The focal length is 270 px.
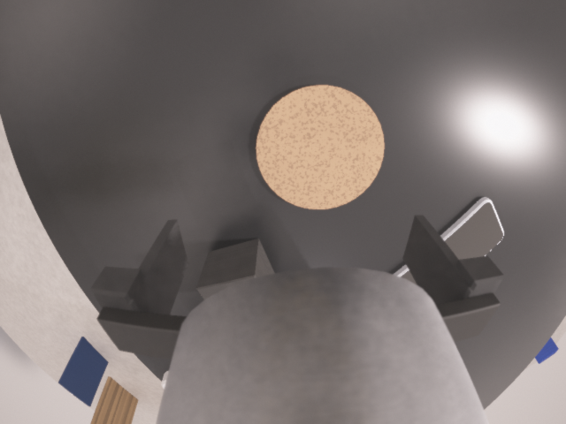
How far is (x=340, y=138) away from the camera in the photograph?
0.571 feet

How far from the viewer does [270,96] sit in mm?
164

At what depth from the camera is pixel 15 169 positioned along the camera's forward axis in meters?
1.07

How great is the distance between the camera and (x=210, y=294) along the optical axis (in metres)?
0.18

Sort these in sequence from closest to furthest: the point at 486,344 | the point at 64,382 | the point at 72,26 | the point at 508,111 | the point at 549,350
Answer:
the point at 72,26 < the point at 508,111 < the point at 486,344 < the point at 549,350 < the point at 64,382

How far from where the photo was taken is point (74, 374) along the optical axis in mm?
1559

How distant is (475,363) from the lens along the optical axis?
1.217 ft

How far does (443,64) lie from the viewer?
14.9 centimetres

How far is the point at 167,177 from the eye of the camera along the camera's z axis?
189 mm

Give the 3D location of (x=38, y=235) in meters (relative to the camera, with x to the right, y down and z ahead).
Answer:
(-1.703, 0.163, 1.308)

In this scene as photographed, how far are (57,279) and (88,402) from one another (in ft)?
4.11

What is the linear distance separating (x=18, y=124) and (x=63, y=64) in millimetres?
86

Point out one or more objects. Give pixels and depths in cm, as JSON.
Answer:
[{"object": "coaster", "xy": [320, 147], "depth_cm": 17.7}]

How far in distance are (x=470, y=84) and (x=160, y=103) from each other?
0.761 ft

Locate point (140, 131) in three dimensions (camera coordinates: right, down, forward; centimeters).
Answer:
(-10.5, -5.9, 17.1)

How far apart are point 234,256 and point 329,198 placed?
8.4 cm

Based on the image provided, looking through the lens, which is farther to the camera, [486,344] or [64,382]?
[64,382]

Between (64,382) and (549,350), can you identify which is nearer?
(549,350)
